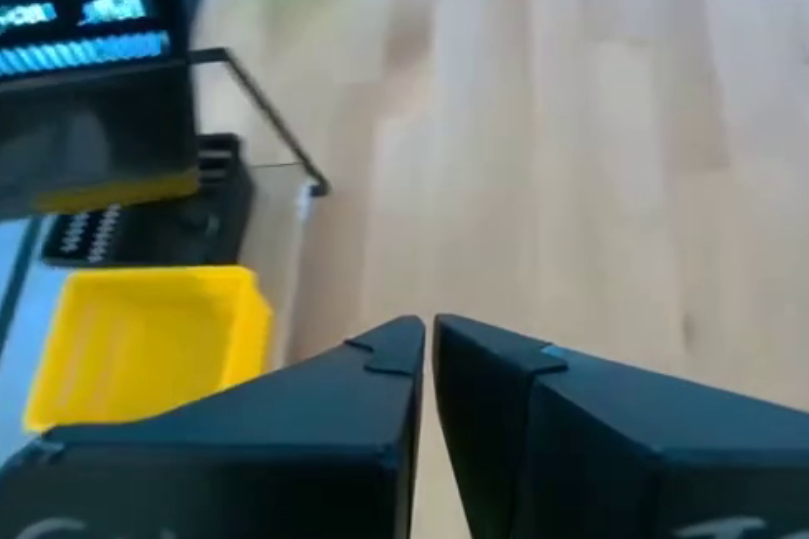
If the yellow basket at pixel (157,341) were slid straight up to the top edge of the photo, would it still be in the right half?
no
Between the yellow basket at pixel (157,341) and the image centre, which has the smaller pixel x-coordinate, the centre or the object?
the object
